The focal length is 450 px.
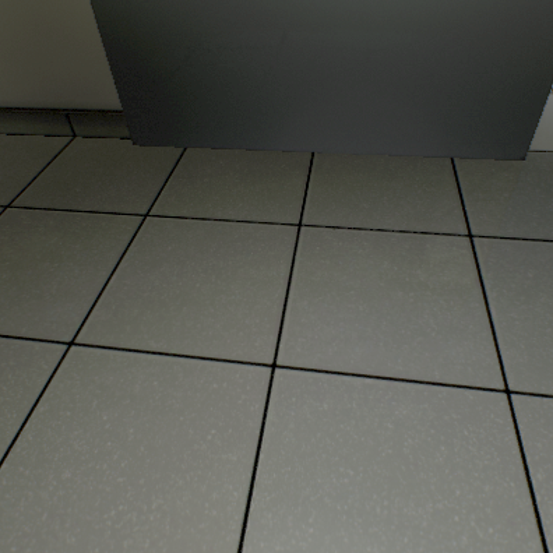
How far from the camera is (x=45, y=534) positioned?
0.82 m

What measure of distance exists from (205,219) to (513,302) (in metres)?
0.90

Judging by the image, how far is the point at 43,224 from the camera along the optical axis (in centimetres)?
144

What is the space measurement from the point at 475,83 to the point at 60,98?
1535mm

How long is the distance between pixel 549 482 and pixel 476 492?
0.44 feet

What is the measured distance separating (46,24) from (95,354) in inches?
48.3

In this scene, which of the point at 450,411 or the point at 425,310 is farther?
the point at 425,310

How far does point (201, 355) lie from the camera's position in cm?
106

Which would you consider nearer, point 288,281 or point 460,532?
point 460,532

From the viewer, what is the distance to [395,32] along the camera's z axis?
1.30 metres

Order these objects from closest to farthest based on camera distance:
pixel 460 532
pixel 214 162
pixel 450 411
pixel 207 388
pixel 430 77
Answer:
pixel 460 532, pixel 450 411, pixel 207 388, pixel 430 77, pixel 214 162

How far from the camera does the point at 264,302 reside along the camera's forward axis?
45.9 inches

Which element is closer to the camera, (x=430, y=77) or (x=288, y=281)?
(x=288, y=281)

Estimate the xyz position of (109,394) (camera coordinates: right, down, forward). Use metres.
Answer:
(-0.37, 0.26, 1.01)

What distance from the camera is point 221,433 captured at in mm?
932

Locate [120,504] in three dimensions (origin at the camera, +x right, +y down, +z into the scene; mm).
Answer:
(-285, 414, 851)

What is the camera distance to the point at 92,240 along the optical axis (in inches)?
53.9

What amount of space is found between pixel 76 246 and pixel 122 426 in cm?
64

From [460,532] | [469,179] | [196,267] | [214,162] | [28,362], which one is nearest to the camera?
[460,532]

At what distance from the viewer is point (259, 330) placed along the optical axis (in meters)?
1.10

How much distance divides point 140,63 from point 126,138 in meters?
0.38

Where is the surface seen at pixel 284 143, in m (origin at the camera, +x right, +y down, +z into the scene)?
(0.03, -0.50, 1.64)

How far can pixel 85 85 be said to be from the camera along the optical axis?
1.68 metres
